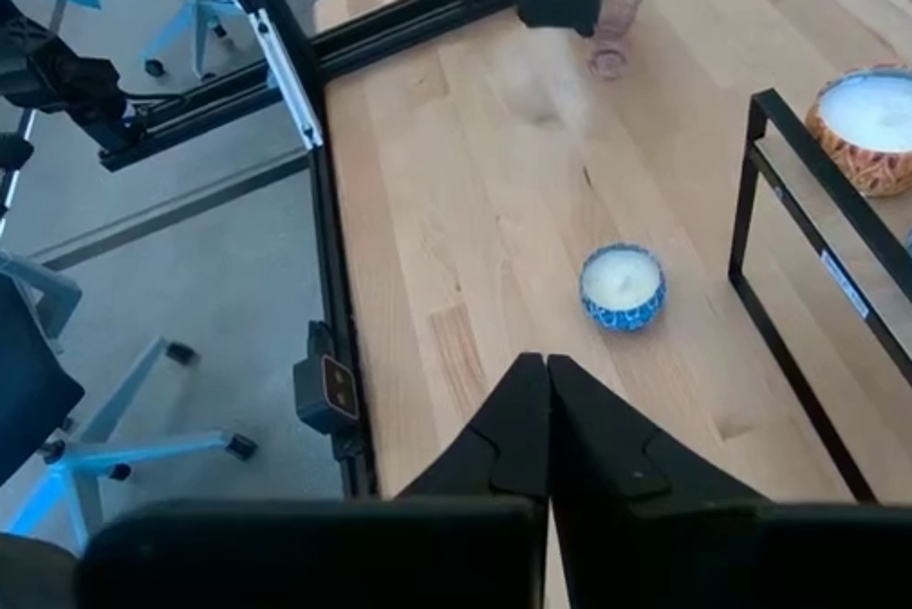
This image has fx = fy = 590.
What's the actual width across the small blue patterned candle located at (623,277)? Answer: Around 6.0 cm.
